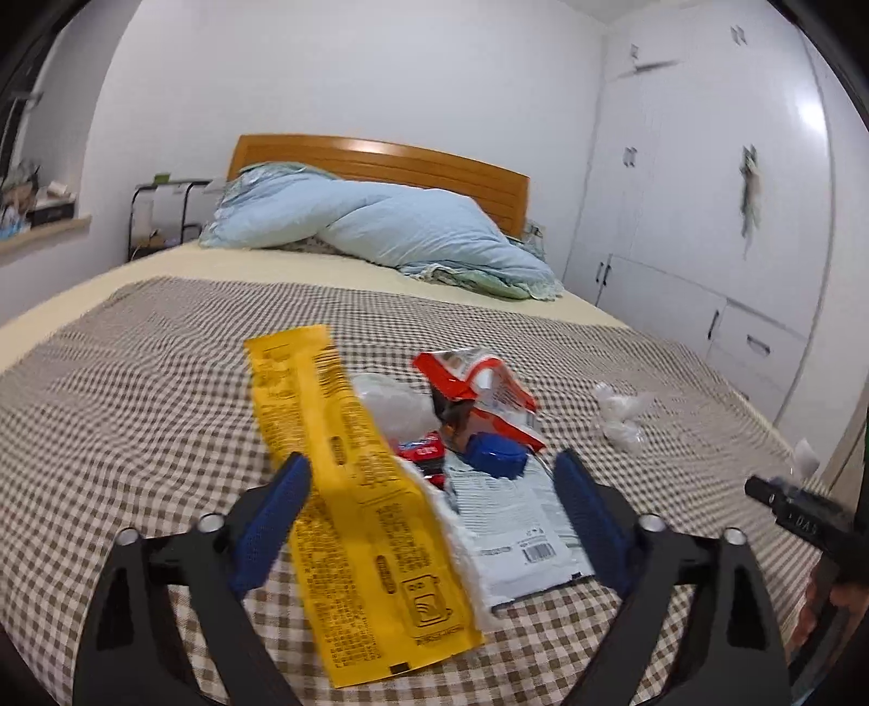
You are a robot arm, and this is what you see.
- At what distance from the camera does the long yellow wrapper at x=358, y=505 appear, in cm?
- 15.3cm.
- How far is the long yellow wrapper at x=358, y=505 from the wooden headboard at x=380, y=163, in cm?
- 187.8cm.
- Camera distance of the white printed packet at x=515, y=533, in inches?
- 7.7in.
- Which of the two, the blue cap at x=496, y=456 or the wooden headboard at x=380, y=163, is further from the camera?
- The wooden headboard.
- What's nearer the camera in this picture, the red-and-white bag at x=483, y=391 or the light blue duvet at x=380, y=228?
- The red-and-white bag.
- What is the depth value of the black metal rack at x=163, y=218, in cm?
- 132.0cm.
